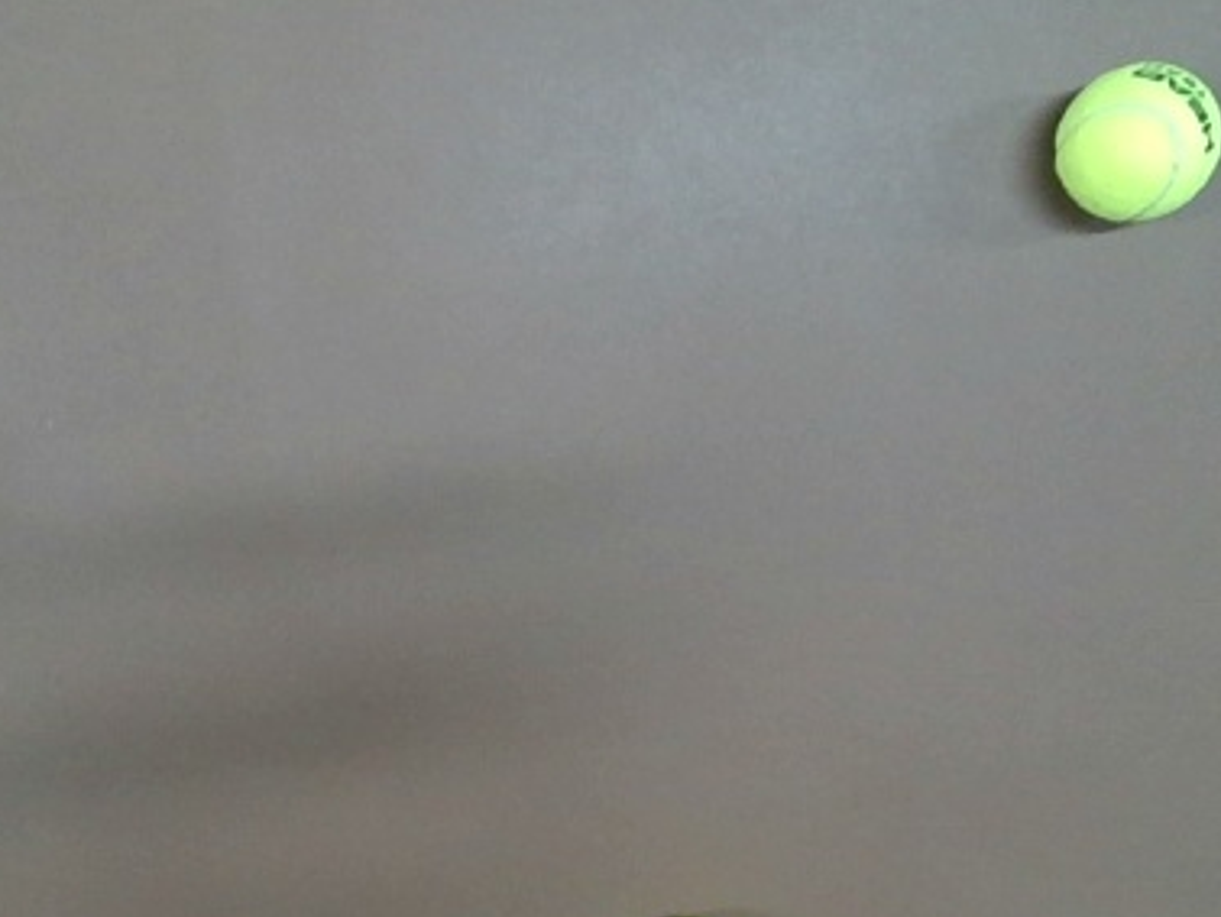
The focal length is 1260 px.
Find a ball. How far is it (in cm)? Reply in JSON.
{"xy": [1138, 134], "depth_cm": 52.0}
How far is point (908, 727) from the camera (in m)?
0.637
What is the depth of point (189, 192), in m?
0.595
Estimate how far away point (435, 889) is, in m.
0.666
